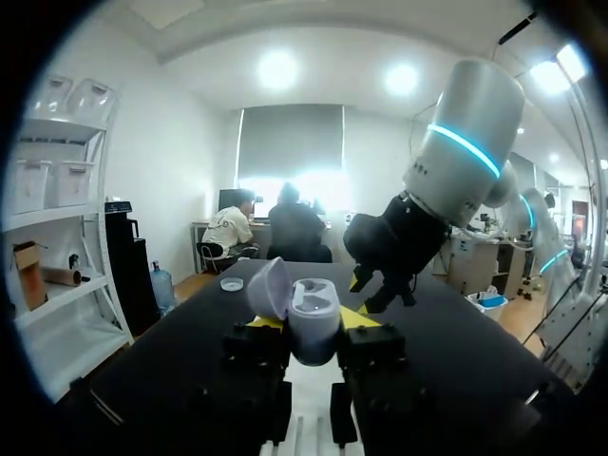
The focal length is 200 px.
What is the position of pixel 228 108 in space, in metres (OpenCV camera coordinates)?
(-1.336, -1.953, 2.517)

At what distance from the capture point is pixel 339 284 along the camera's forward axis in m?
0.52

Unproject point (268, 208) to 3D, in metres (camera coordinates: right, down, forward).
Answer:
(-0.620, -0.331, 2.724)

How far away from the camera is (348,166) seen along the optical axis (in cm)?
265.6

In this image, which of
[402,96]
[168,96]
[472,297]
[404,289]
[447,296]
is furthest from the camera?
[402,96]

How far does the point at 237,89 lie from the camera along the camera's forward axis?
202.9 centimetres

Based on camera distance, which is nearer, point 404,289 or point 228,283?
point 404,289

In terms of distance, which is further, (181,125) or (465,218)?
(181,125)

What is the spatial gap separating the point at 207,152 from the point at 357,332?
2.95m

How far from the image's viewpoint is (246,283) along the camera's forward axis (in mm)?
502

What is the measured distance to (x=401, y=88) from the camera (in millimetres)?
1892

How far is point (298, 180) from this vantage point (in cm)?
270.8

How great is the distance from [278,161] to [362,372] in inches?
113.05

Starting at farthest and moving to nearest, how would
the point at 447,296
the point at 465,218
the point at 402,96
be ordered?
1. the point at 402,96
2. the point at 447,296
3. the point at 465,218

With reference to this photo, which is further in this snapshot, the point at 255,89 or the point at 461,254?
the point at 255,89

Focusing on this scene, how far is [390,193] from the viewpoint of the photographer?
267.2 centimetres

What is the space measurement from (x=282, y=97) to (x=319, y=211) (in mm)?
1749

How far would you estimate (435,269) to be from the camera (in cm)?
211.8

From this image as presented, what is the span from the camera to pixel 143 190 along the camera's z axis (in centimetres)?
138.7

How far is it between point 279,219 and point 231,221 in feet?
1.47

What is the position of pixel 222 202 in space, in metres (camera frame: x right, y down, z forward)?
(-1.264, -0.413, 2.584)

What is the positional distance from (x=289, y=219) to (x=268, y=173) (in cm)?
123.3

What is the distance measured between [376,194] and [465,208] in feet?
8.82
